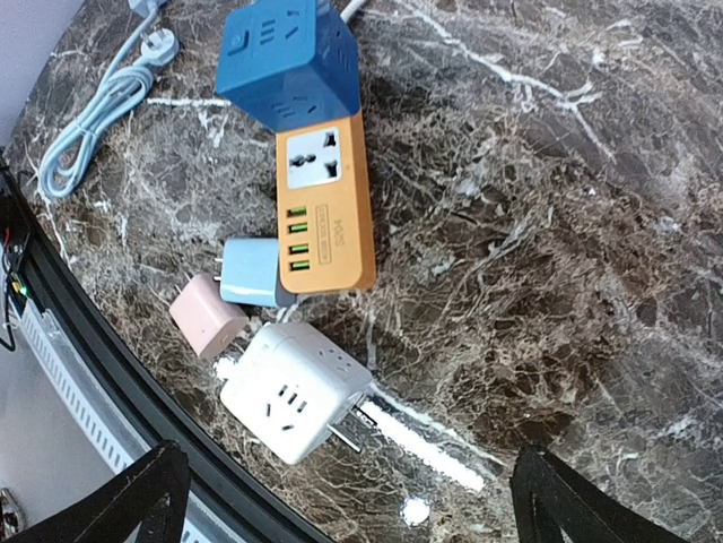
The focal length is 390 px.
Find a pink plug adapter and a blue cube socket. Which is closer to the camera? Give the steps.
Pink plug adapter: at (209, 321), depth ~ 23.8 cm
Blue cube socket: at (289, 53), depth ~ 16.1 cm
Comparison: 16.1 < 23.8
Closer: blue cube socket
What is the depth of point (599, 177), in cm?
19.6
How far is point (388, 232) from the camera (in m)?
0.234
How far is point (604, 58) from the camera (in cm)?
19.6
